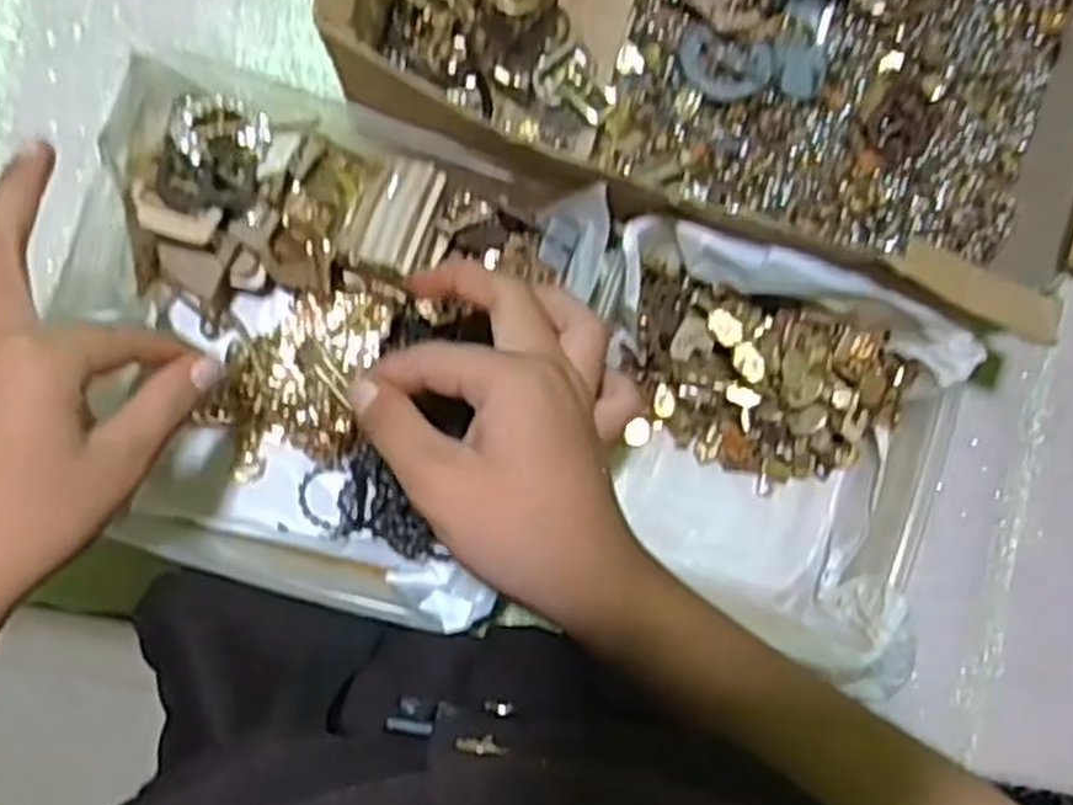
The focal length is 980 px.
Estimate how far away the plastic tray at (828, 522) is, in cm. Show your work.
Endpoints: (627, 224), (886, 702)
True size ≈ 24.6 cm
Apparent size = sqrt((886 - 627)^2 + (702 - 224)^2) = 544 px
Distance from the camera = focal length * true size / apparent size = 980 * 24.6 / 544 = 44.3 cm
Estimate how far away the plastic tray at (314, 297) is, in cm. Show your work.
Endpoints: (97, 136), (539, 254)
True size ≈ 19.6 cm
Apparent size = sqrt((539 - 97)^2 + (254 - 136)^2) = 457 px
Distance from the camera = focal length * true size / apparent size = 980 * 19.6 / 457 = 42.0 cm
